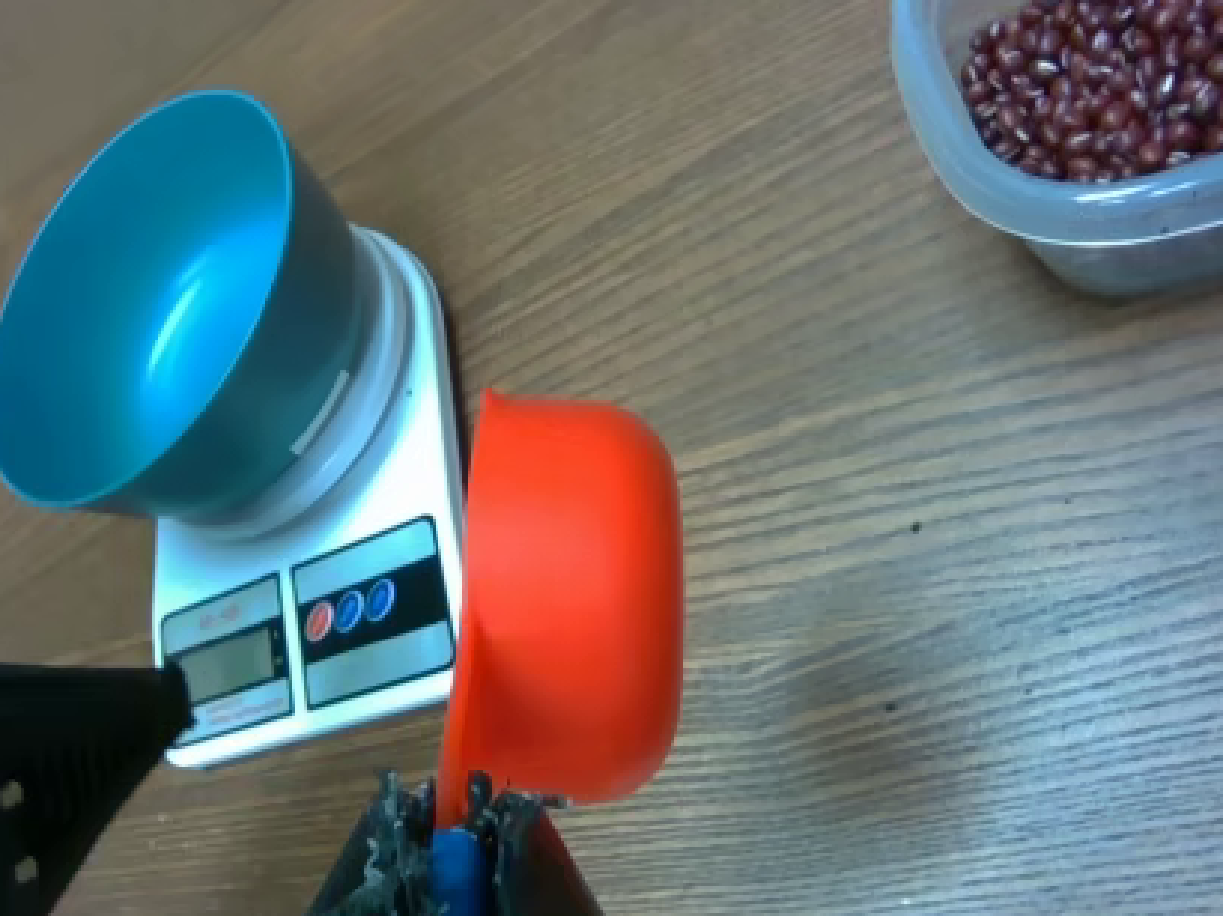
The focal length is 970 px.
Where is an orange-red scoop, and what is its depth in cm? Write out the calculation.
Pixel: (568, 684)
Opposite edges: (553, 791), (593, 402)
Span in the image = √((593 − 553)² + (791 − 402)²) = 391 px
Physical span ≈ 5.3 cm
Depth = focal length × physical span / span in the image = 970 × 5.3 / 391 = 13.1 cm
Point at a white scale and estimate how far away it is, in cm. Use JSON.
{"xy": [308, 589], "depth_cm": 36.9}
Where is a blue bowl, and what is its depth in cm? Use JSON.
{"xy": [177, 332], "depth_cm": 42.8}
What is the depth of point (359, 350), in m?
0.36
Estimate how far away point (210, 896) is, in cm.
37.3
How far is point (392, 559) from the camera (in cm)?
35.1
